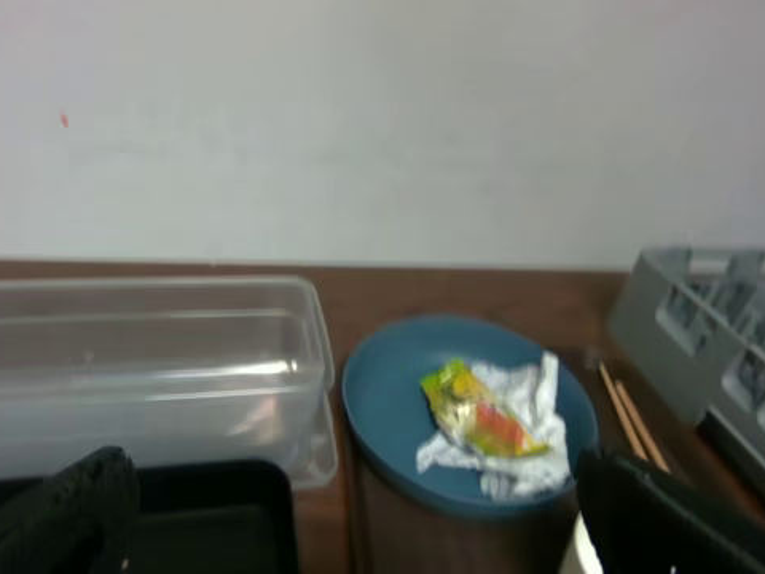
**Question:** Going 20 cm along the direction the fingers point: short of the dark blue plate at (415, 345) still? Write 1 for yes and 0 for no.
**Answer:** 1

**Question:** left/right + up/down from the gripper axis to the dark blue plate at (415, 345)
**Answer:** Right 5.8 cm, then down 19.0 cm.

